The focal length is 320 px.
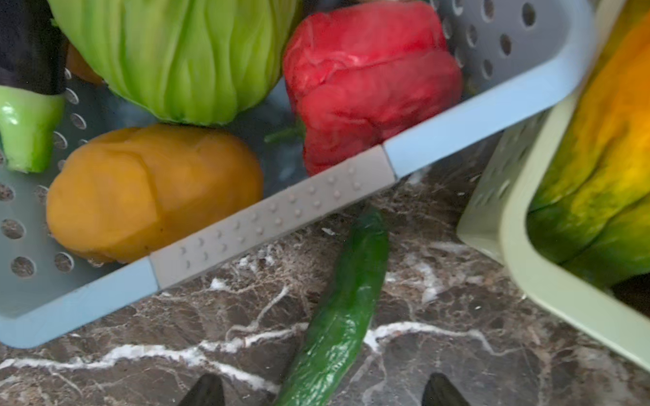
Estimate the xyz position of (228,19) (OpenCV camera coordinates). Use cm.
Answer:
(-3.4, -6.0, 11.4)

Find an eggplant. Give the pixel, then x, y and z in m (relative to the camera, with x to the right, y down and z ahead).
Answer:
(11, 20), at (-0.122, -0.066, 0.126)

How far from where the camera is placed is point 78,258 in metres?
0.137

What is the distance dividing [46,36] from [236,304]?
14.2 cm

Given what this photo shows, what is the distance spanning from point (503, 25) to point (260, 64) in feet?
0.293

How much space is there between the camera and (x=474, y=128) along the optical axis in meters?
0.092

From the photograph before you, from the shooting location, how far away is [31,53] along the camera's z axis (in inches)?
5.06

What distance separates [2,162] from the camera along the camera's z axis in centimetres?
13.1

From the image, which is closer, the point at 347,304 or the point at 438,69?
the point at 438,69

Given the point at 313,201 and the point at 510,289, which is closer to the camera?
the point at 313,201

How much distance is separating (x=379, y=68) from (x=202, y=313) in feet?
0.499

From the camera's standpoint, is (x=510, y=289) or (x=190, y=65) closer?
(x=190, y=65)

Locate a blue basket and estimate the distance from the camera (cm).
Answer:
(273, 216), 9.7 cm

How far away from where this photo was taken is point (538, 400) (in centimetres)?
16.0

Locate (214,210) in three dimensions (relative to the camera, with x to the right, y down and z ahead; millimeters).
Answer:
(-46, 3, 134)

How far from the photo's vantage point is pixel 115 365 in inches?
7.37

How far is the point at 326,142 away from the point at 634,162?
87 mm

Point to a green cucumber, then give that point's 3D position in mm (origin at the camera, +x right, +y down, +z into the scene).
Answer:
(328, 341), at (1, 62, 155)

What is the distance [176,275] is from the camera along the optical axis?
100mm

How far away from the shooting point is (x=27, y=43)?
0.128 meters
